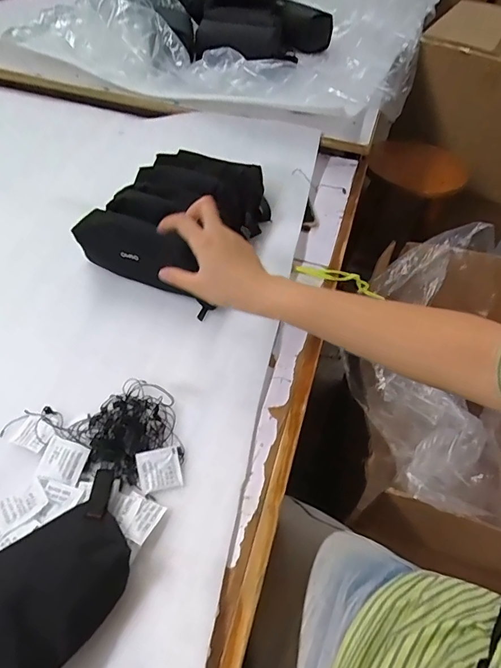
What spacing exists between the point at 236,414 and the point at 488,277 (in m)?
0.776

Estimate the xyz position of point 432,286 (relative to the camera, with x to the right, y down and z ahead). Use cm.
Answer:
(36.4, -9.4, 86.8)

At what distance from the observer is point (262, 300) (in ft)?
1.459

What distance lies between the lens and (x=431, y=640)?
0.354 metres

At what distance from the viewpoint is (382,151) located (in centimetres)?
129.0

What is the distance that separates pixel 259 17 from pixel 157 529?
1.083 m

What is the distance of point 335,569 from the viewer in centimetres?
44.0

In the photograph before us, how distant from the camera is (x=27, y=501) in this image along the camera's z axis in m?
0.407

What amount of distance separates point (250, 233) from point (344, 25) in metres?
0.910

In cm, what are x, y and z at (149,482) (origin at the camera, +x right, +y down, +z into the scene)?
(-9.9, 14.6, 42.7)

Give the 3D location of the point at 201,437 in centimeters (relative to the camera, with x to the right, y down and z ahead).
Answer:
(-5.3, 11.1, 46.7)

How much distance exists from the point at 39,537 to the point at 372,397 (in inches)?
19.89

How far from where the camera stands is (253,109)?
0.842 m

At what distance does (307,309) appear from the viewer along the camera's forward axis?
1.411ft

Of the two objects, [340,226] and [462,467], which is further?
[340,226]

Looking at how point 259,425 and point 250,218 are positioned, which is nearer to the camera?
point 259,425

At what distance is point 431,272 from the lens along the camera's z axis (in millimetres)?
947

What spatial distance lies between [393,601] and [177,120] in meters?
0.886

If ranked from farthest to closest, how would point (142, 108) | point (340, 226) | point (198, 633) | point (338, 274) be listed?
1. point (142, 108)
2. point (340, 226)
3. point (338, 274)
4. point (198, 633)

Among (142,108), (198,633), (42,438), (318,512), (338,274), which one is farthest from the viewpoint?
(142,108)

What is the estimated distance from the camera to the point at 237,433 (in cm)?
47.4

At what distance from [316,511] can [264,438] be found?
0.164 m

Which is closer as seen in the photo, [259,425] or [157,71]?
[259,425]
